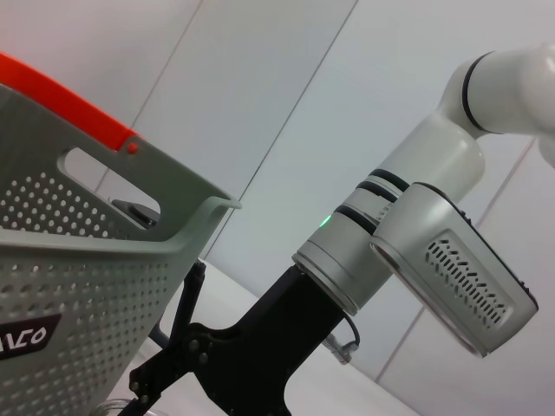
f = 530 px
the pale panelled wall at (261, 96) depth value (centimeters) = 102.7
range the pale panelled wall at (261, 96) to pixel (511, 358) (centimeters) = 63.1
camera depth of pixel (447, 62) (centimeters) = 91.9
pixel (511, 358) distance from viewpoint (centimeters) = 83.1
